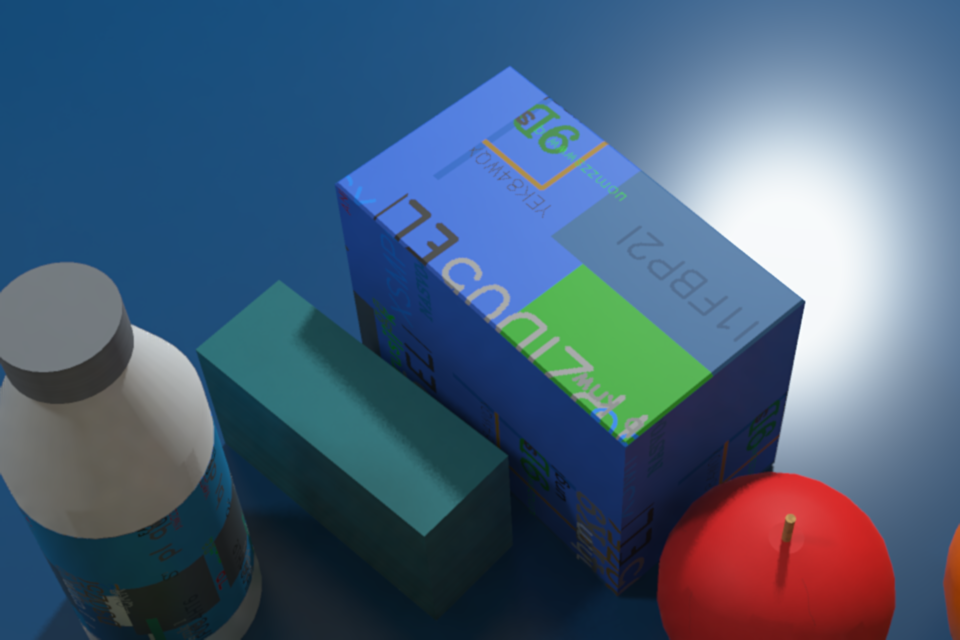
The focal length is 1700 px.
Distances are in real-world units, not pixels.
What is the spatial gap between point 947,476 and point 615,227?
133 mm

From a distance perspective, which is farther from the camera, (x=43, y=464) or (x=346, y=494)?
(x=346, y=494)

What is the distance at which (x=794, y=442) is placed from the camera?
511 mm

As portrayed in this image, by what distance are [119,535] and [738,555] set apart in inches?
6.03

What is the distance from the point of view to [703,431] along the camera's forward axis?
448 millimetres

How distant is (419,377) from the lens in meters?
0.508

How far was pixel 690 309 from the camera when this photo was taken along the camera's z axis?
439 mm

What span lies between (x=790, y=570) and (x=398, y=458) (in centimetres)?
10.7

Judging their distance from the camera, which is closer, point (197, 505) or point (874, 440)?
point (197, 505)

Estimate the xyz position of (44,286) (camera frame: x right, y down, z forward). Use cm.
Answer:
(-9.8, -0.8, 38.4)

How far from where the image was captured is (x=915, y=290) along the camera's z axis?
0.542m

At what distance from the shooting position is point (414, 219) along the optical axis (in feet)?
1.509

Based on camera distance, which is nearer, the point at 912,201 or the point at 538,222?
the point at 538,222

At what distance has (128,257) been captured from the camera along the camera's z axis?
1.847ft

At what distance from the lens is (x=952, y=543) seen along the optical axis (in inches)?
17.59

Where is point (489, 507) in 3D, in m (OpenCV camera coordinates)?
(0.003, 0.051, 0.465)

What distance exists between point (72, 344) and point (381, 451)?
108 millimetres
